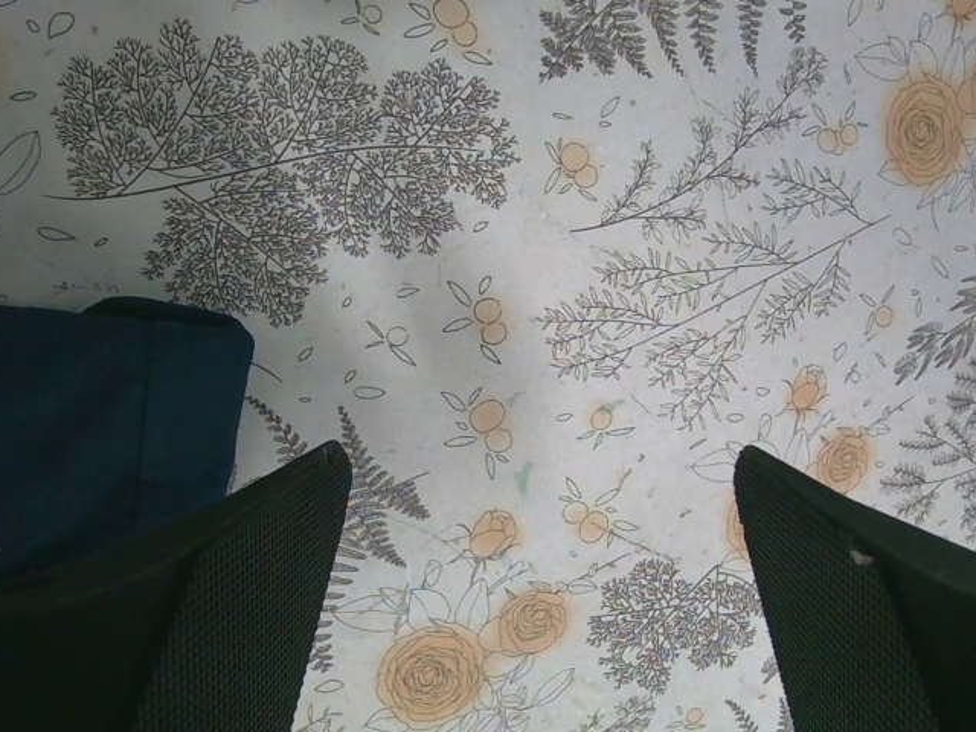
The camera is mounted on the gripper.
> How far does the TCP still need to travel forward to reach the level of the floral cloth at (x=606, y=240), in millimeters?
106 mm
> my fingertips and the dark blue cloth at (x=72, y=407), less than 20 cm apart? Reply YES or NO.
YES
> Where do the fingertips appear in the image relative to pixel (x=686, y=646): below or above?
above
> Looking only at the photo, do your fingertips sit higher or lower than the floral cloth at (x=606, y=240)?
lower
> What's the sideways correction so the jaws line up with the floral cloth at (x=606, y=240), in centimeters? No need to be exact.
right by 2 cm
